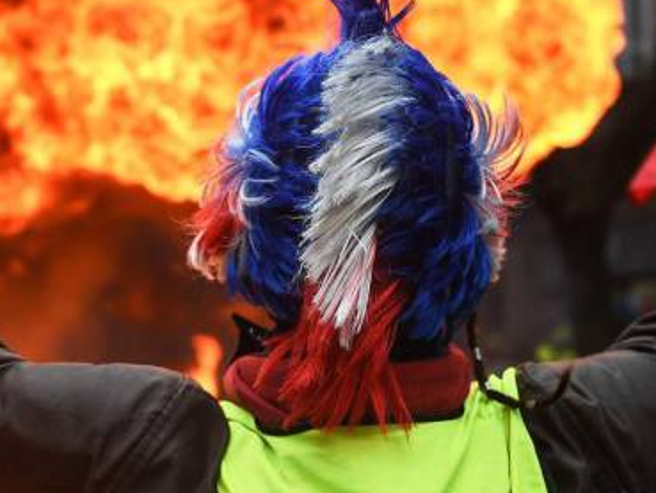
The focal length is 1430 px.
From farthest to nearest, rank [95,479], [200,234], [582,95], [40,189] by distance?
[40,189]
[582,95]
[200,234]
[95,479]

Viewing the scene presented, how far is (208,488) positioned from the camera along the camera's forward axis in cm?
150

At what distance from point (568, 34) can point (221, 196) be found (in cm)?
300

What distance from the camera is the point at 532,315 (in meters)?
21.6

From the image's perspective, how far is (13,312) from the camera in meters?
5.84

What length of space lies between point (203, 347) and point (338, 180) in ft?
14.0

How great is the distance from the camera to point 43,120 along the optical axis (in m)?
4.91

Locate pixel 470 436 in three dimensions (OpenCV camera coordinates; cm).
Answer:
(16, 22, 165)

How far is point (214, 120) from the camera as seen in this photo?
4.81m

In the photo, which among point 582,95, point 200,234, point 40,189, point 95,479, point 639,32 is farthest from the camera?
point 639,32

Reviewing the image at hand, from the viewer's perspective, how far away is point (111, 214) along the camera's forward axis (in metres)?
5.66

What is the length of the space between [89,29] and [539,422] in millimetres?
3421

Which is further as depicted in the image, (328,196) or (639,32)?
(639,32)

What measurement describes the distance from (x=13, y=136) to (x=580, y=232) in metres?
8.74

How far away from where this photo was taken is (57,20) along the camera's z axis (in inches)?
191

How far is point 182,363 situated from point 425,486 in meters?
4.35

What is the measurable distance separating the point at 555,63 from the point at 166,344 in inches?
86.7

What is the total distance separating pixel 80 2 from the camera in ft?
15.7

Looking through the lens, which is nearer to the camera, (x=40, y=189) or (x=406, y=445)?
(x=406, y=445)

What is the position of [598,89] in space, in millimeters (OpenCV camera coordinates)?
(785, -457, 4384)

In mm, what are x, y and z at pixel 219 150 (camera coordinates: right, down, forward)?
(-131, -116, 1726)

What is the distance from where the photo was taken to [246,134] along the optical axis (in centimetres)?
167

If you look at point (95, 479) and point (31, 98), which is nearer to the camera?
point (95, 479)
